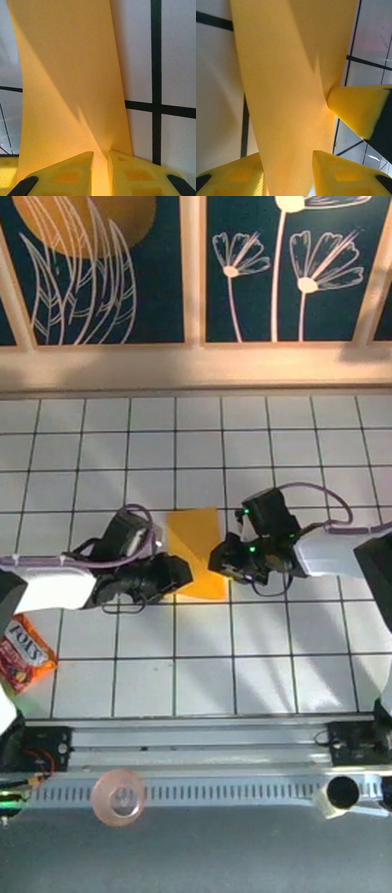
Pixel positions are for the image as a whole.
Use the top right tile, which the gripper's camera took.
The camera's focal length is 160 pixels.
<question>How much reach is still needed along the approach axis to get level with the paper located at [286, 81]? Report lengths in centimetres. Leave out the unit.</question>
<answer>2.3</answer>
